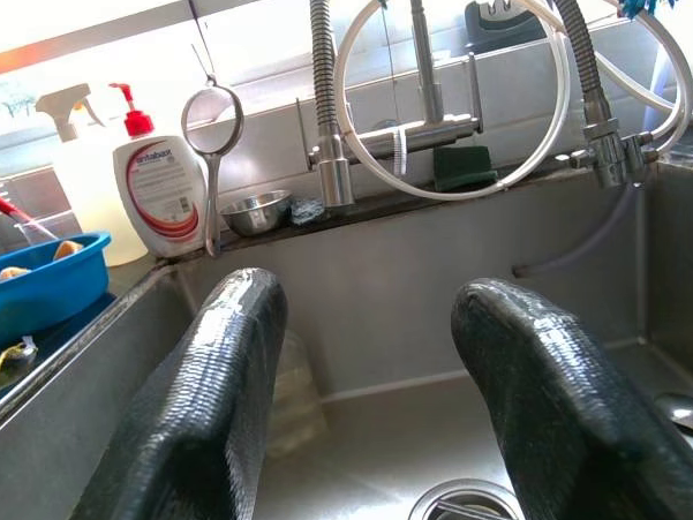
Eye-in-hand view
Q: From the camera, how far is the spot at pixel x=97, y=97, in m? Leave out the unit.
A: 0.501
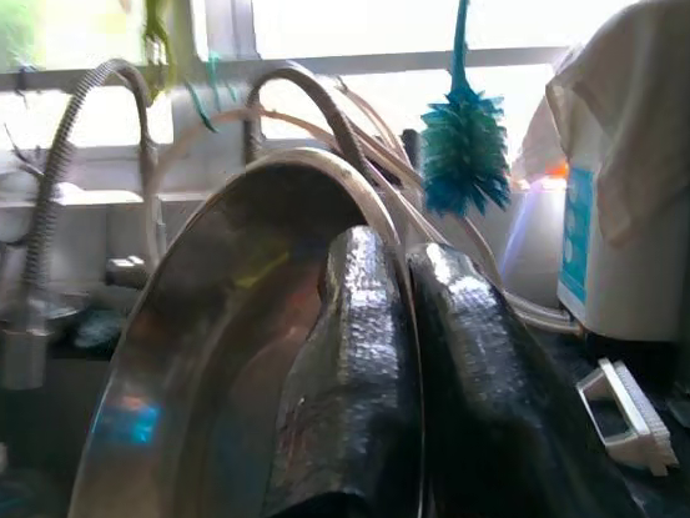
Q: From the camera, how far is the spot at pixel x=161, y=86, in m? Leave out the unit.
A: 0.443
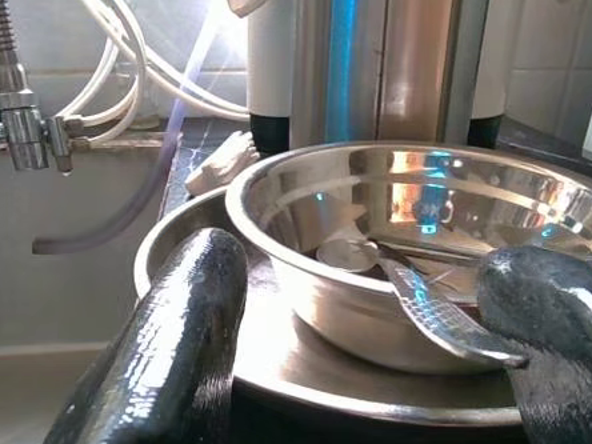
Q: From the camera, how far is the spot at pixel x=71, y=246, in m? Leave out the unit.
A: 0.511
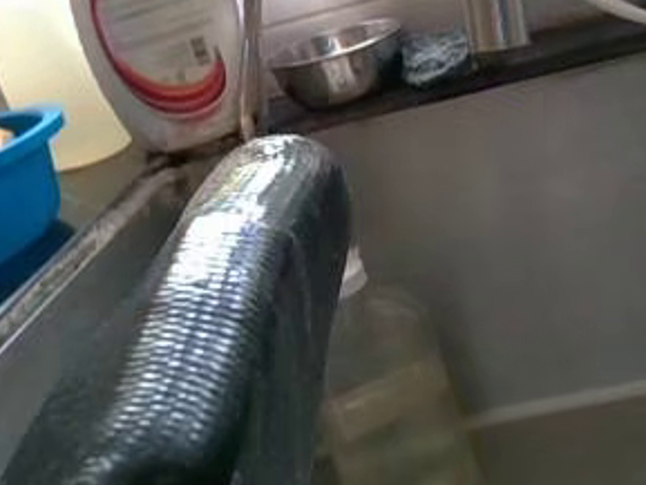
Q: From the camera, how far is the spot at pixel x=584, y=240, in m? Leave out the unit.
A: 0.526
